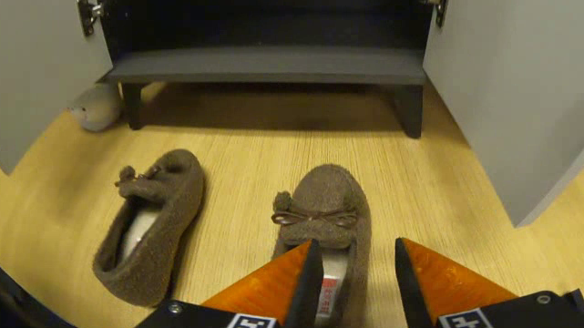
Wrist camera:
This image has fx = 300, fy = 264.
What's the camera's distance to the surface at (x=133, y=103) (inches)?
Its depth is about 16.3 inches.
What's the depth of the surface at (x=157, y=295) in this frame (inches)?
Depth: 8.9 inches.
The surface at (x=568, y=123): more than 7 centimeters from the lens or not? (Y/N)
Y
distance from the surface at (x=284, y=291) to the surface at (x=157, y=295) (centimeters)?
~19.3 centimeters
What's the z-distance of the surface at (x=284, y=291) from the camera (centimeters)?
The camera is 10.8 centimeters from the surface at (x=284, y=291).
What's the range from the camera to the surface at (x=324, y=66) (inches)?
Its depth is about 14.0 inches.
